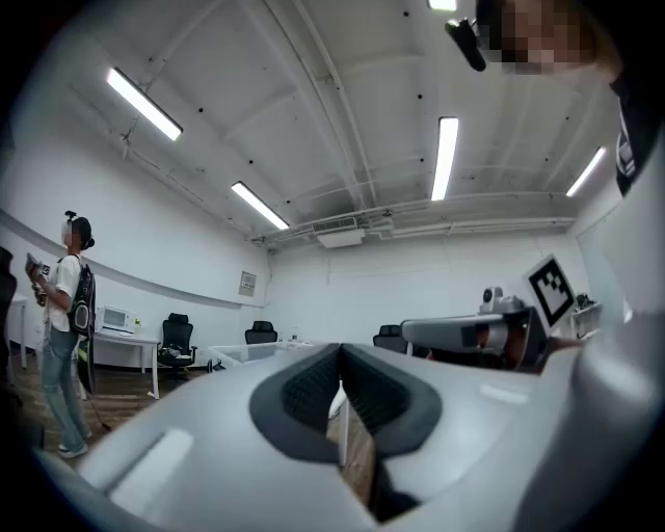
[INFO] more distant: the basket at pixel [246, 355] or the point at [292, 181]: The point at [292, 181].
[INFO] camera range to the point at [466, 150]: 1.74 m.
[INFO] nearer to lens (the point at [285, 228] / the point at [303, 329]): The point at [285, 228].
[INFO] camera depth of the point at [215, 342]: 2.50 m.
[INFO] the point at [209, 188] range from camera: 2.22 m.
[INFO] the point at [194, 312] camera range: 2.22 m.
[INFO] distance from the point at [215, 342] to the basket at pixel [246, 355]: 2.75 m.
